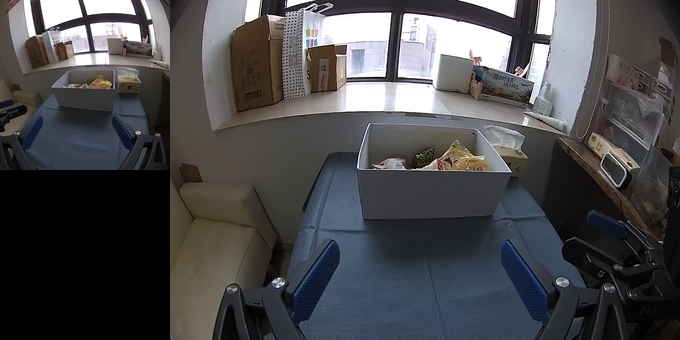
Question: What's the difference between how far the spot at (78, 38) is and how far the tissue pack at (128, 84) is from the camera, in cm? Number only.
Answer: 59.6

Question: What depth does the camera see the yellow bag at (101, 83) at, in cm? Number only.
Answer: 38.6

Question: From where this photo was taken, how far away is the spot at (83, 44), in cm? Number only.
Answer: 103.6

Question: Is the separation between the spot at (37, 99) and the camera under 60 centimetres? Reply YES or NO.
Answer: NO

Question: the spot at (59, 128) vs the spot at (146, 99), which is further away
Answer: spot at (146, 99)

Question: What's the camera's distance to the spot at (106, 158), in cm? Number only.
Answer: 17.9

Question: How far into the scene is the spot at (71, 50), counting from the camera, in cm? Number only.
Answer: 99.1

